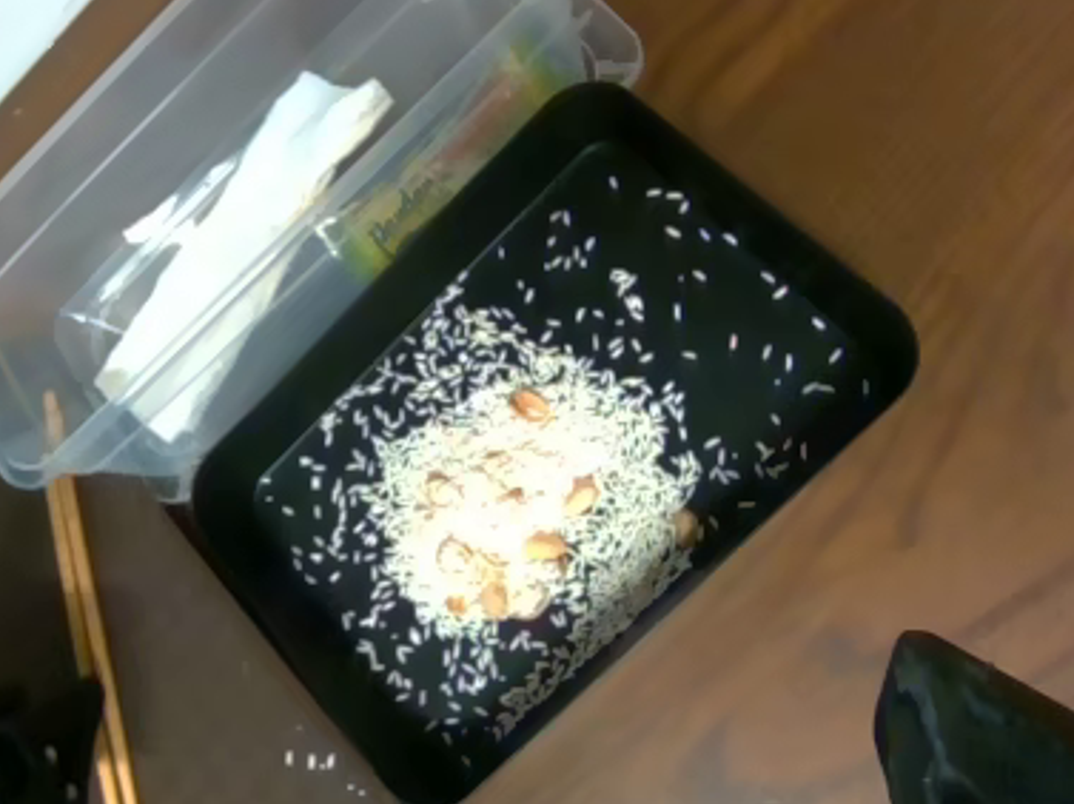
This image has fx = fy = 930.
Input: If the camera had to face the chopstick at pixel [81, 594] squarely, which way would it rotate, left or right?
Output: left
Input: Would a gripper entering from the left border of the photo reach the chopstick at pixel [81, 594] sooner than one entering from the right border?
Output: yes
